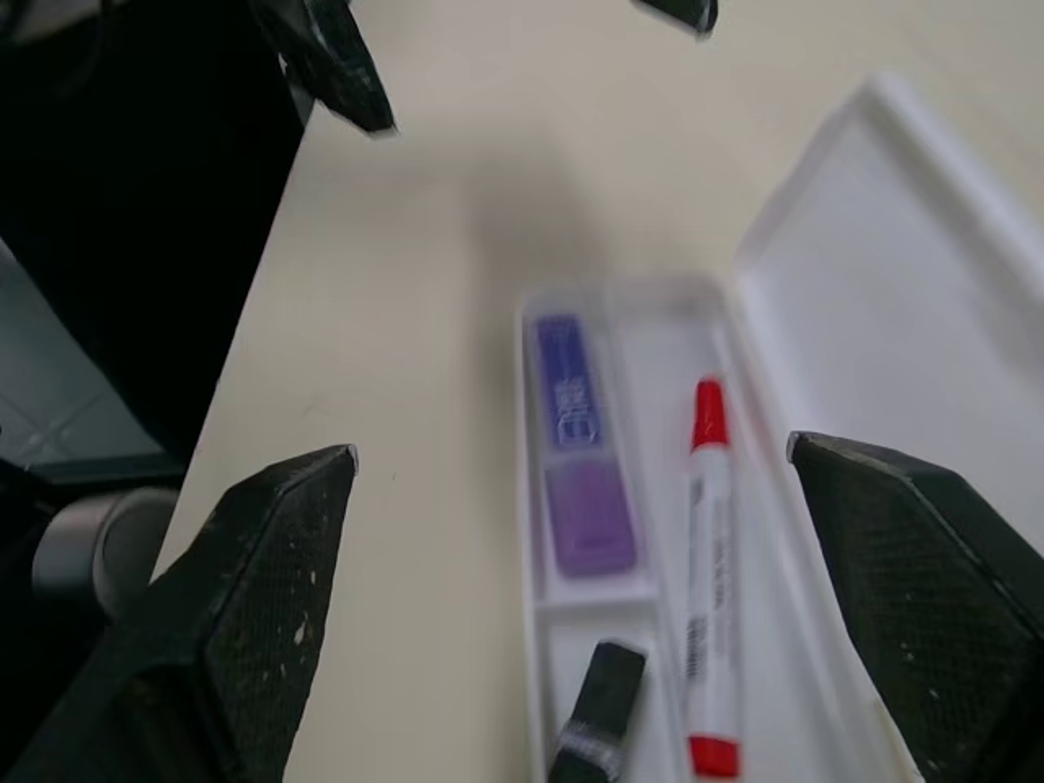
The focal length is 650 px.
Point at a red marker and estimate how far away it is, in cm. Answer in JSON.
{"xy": [712, 635], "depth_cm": 18.7}
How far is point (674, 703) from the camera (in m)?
0.183
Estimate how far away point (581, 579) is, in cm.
20.8
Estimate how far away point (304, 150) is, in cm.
41.2
